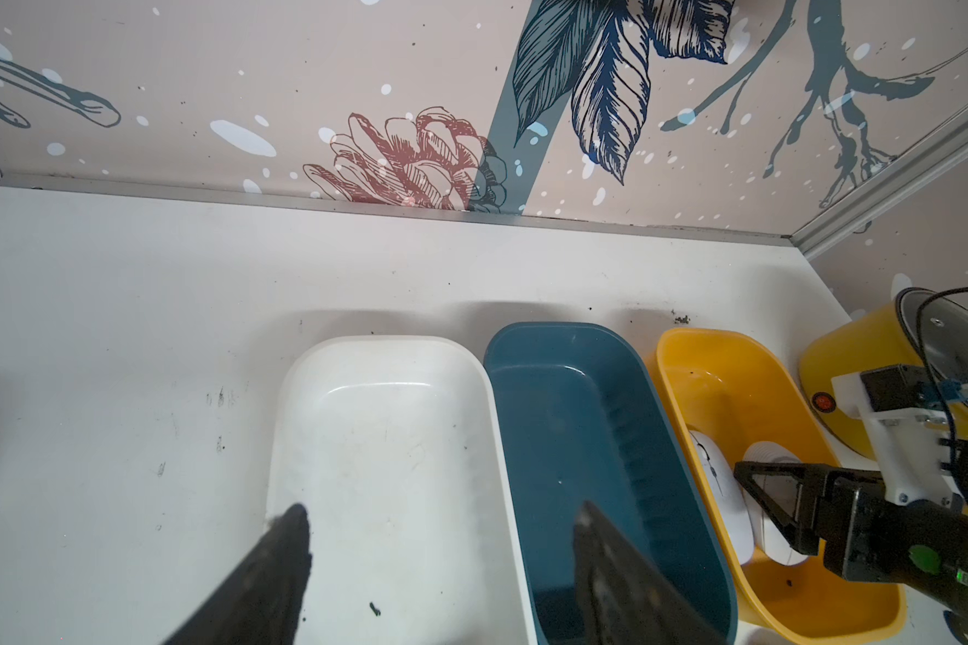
1. By how much, and which way, is the white box seen at (382, 420) off to the side of the gripper?
A: right: 5.1 centimetres B: left: 5.1 centimetres
B: left: 5.1 centimetres
2. Would moving the gripper 35 centimetres in its pointing direction leave it still before the white box seen at (382, 420)?
A: No B: Yes
A: No
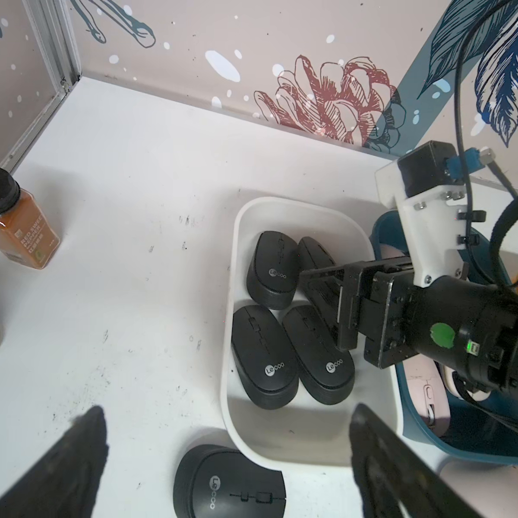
3. By how much, and which way, is the white bin seen at (298, 442) off to the side of the gripper?
A: right: 7.1 centimetres B: left: 7.1 centimetres
A: right: 7.1 centimetres
4. Would moving the gripper 30 centimetres in its pointing direction leave it still before the white bin seen at (298, 442)?
A: No B: Yes
A: No
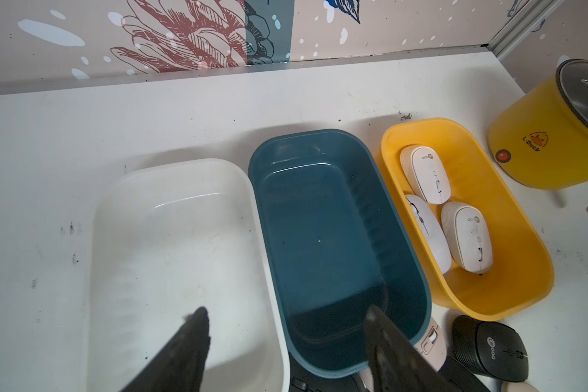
5. By how much, and which way, is the white box seen at (177, 237) off to the side of the gripper?
A: right: 13.7 centimetres B: left: 13.7 centimetres
B: left: 13.7 centimetres
6. Would moving the gripper 7 centimetres in its pointing direction leave it still before the white box seen at (177, 237)?
A: Yes B: No
A: Yes
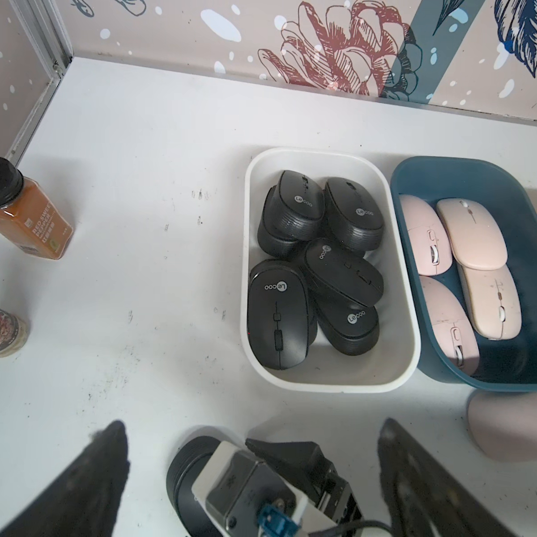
7. By how much, and which way, is the black mice seen at (281, 316) off to the side of the gripper?
A: right: 2.8 centimetres B: left: 2.8 centimetres
A: right: 2.8 centimetres
8. Would moving the gripper 40 centimetres in its pointing direction leave it still before the pink mice seen at (471, 233)?
A: No B: Yes
A: No
